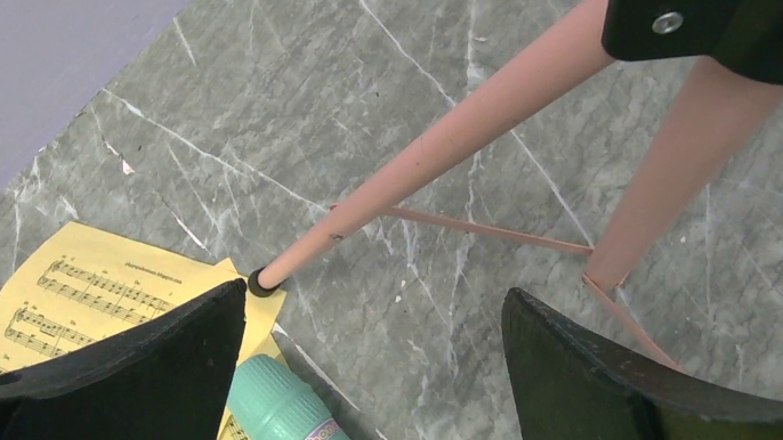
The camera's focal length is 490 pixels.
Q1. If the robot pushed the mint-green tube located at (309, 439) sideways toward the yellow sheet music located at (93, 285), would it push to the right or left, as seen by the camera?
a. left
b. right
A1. a.

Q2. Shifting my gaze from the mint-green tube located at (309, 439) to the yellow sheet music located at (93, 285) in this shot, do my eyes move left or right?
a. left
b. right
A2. a.

